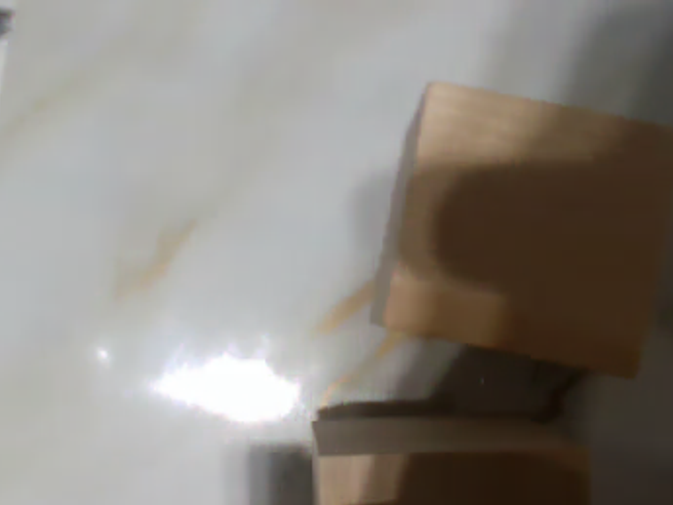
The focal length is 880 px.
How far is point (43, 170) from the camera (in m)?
0.27
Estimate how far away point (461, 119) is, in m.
0.20
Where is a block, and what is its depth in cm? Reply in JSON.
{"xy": [539, 192], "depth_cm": 20.5}
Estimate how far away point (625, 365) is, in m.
0.20
